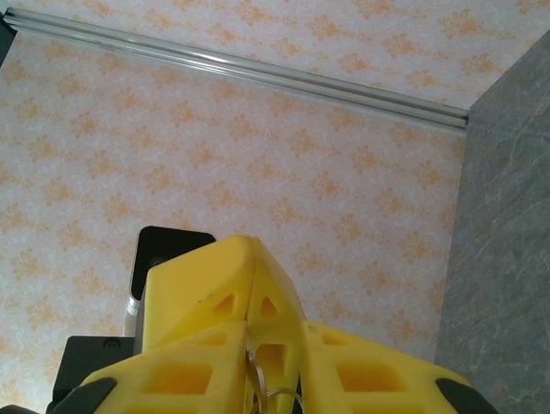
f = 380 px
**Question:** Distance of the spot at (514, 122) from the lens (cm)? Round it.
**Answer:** about 49 centimetres

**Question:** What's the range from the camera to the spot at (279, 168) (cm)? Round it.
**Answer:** about 71 centimetres

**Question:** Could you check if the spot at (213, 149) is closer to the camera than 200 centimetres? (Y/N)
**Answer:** Y

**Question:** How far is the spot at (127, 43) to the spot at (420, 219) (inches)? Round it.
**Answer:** about 26 inches

